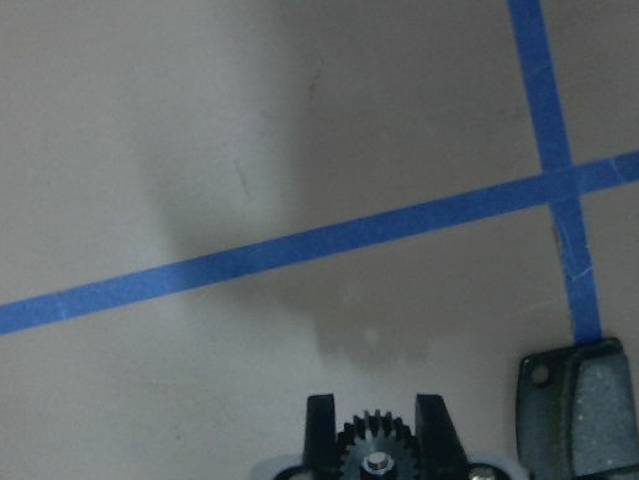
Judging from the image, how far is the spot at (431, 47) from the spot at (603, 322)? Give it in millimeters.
111 mm

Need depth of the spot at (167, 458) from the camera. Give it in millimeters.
205 mm

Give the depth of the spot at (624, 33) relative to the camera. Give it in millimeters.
176 mm

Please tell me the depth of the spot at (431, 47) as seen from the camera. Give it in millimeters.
177 mm

